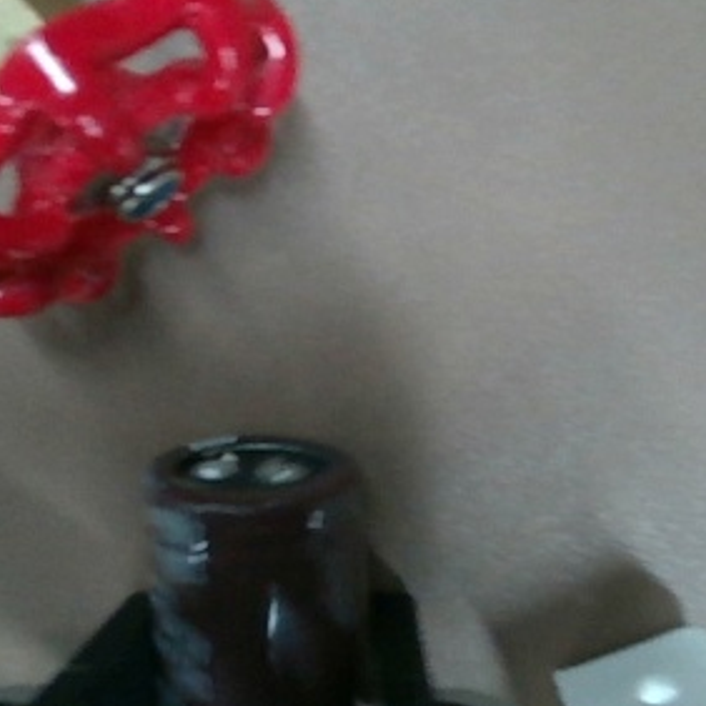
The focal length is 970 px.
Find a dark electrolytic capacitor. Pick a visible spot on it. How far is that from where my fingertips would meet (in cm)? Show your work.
Where the fingertips would meet: pixel (262, 680), depth ~ 16.4 cm
Dark electrolytic capacitor: pixel (256, 526), depth ~ 12.3 cm
Ahead = object depth - fingertip depth = 12.3 - 16.4 = -4.1 cm
Right of the fingertips ~ 0.2 cm
Down from the fingertips ~ -3.5 cm
Distance = sqrt(ahead**2 + right**2 + down**2) = sqrt((-4.1)**2 + 0.2**2 + (-3.5)**2) = 5.4 cm
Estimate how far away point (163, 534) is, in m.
0.127
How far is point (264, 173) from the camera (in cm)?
14.2
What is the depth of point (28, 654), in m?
0.154
